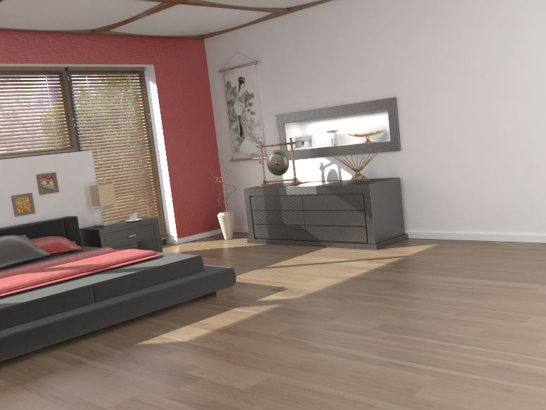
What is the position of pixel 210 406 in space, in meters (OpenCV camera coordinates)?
(-0.27, 0.87, 2.68)

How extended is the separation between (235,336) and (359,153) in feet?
10.6

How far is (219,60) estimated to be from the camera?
767cm

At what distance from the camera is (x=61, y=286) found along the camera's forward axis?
13.5 ft

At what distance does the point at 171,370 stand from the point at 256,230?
373cm

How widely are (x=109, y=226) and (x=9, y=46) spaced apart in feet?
6.44

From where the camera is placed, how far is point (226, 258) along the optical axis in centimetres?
618

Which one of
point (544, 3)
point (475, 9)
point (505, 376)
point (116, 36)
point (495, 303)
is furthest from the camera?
point (116, 36)

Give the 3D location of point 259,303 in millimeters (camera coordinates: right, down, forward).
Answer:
(-92, 680, 4301)

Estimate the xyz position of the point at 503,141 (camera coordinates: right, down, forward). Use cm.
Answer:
(196, -54, 534)

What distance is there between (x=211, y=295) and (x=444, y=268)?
1771 millimetres

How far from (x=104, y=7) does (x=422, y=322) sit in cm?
370

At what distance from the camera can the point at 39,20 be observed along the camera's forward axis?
544cm

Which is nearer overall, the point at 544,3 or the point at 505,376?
the point at 505,376

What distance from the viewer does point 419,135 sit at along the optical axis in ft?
19.3

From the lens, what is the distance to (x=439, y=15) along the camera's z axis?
5.57 meters

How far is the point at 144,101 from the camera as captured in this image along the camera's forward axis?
24.2ft

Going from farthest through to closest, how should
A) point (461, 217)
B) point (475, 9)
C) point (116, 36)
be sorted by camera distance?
point (116, 36), point (461, 217), point (475, 9)

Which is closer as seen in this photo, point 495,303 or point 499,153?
point 495,303

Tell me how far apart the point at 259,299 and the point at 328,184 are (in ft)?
6.89

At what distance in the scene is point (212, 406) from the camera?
8.79 ft

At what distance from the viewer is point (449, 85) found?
5608mm

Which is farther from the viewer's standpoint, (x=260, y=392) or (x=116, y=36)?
(x=116, y=36)
